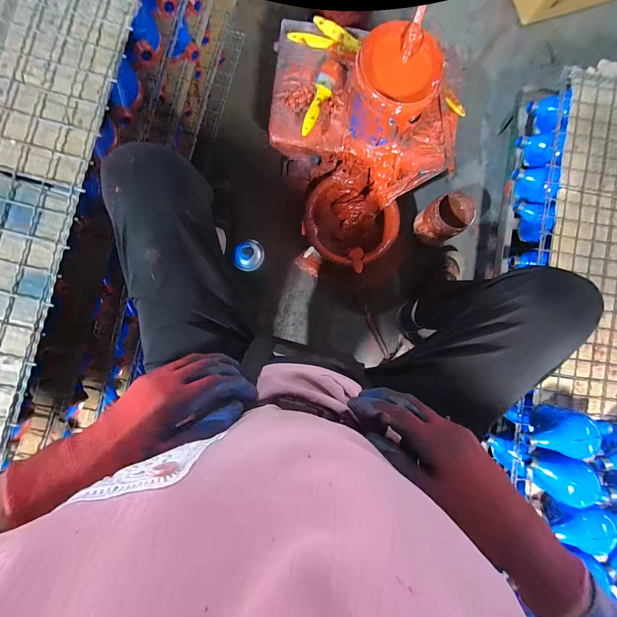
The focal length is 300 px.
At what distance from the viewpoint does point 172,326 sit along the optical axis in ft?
1.111

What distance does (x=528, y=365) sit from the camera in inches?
13.33

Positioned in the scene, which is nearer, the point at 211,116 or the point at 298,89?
the point at 298,89

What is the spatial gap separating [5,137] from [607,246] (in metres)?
1.032

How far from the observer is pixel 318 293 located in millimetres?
838

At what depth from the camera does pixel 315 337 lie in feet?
2.743

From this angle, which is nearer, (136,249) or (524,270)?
(136,249)

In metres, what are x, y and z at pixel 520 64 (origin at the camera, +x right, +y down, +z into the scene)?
(0.614, -0.710, 0.865)

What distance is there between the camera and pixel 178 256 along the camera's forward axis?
1.069 feet

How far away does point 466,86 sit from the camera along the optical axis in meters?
0.857

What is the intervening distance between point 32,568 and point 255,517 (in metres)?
0.096

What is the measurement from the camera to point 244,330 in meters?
0.383

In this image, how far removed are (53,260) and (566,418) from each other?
839 millimetres

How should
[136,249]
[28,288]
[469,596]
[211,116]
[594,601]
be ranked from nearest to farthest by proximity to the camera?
[469,596]
[594,601]
[136,249]
[28,288]
[211,116]

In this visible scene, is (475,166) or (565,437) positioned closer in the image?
(565,437)

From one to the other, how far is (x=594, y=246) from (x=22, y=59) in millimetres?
999

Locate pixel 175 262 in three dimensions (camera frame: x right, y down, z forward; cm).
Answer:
(-14.5, -5.1, 32.5)

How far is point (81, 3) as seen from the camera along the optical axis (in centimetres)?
38.5

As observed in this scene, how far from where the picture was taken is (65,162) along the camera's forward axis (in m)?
0.368

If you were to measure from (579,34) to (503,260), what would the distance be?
78.1 cm

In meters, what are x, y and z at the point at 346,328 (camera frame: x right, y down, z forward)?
(0.105, 0.056, 0.822)

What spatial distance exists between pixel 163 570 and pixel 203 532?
2.2 centimetres

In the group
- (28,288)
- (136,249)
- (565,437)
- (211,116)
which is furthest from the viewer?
(211,116)
